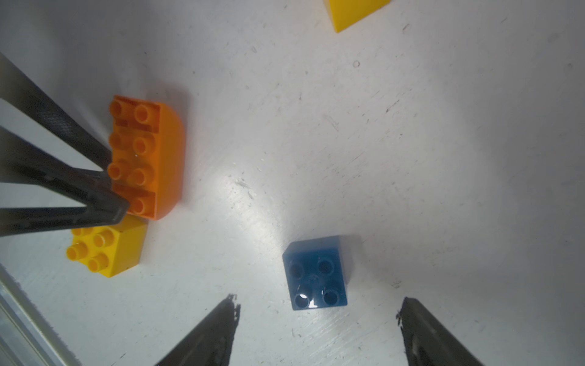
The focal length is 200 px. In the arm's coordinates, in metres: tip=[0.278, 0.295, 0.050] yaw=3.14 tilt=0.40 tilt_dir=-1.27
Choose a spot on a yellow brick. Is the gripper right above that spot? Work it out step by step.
Yellow brick: pixel (106, 248)
Going straight down, the gripper lands at: (312, 288)
Error right in the image ≈ -0.130 m
Error up in the image ≈ 0.013 m
Image right, in the arm's axes = (cos(yaw), sin(yaw)) = (cos(3.14), sin(3.14)) = (-1.000, 0.002)
Image up, in the arm's axes = (-sin(yaw), cos(yaw)) = (-0.002, -1.000)
Move = error right × image right + error up × image up = -0.130 × (-1.000, 0.002) + 0.013 × (-0.002, -1.000) = (0.130, -0.013) m
Target = tip + move = (0.278, 0.295) + (0.130, -0.013) = (0.408, 0.282) m
Length of the move = √(0.130² + (-0.013)²) = 0.131 m
Lined up (within 0.02 m)? 0.131 ≥ 0.02, so no
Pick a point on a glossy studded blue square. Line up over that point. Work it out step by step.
Glossy studded blue square: pixel (311, 258)
Going straight down, the gripper lands at: (312, 288)
Error right in the image ≈ -0.001 m
Error up in the image ≈ 0.015 m
Image right, in the arm's axes = (cos(yaw), sin(yaw)) = (cos(3.14), sin(3.14)) = (-1.000, 0.002)
Image up, in the arm's axes = (-sin(yaw), cos(yaw)) = (-0.002, -1.000)
Move = error right × image right + error up × image up = -0.001 × (-1.000, 0.002) + 0.015 × (-0.002, -1.000) = (0.001, -0.015) m
Target = tip + move = (0.278, 0.295) + (0.001, -0.015) = (0.279, 0.280) m
Length of the move = √(0.001² + (-0.015)²) = 0.015 m
Lined up before the move (within 0.02 m)? 0.015 < 0.02, so yes
